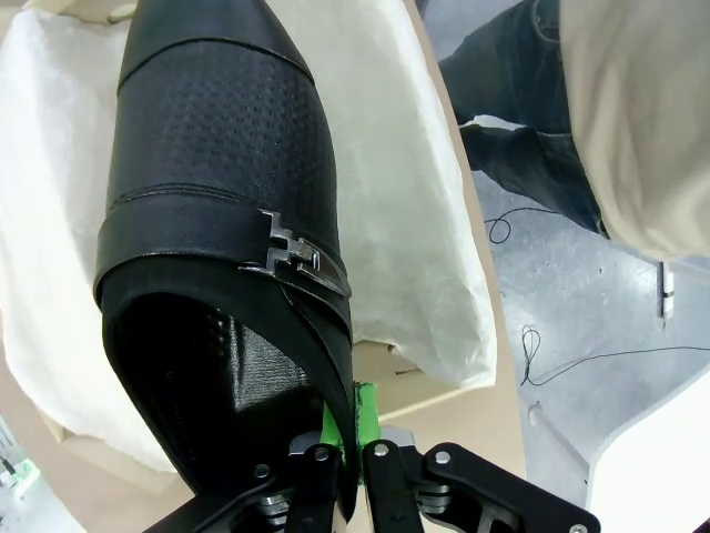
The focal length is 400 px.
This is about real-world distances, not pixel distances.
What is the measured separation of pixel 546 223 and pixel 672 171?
1097mm

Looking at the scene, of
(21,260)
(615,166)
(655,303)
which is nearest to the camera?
(21,260)

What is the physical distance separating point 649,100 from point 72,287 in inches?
17.72

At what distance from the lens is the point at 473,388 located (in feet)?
0.760

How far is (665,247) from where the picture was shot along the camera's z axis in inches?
13.29

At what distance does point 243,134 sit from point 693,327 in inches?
84.10

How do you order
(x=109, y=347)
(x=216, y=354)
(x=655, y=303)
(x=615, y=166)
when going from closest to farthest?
(x=109, y=347) → (x=216, y=354) → (x=615, y=166) → (x=655, y=303)

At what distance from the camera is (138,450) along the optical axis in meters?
0.251

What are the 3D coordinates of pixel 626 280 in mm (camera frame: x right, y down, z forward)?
(1081, 12, 1352)

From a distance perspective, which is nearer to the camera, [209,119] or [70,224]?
[209,119]

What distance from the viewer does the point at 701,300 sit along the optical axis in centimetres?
140.4

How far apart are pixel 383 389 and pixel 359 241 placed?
0.341ft

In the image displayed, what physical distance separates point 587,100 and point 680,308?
1684 mm

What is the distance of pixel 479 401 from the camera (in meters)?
0.375

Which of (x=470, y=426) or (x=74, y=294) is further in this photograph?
(x=470, y=426)

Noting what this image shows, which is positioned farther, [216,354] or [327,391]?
[216,354]

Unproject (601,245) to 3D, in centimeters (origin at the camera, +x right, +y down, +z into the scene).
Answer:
(92.8, -11.8, 131.3)

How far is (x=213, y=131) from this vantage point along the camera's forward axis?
110 millimetres

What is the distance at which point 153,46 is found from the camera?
0.381ft

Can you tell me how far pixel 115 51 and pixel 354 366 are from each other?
0.996 feet

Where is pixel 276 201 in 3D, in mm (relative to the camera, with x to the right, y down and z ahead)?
(-23, -22, 116)

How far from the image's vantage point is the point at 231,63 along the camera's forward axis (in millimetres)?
118

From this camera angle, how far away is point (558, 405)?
4.752 feet
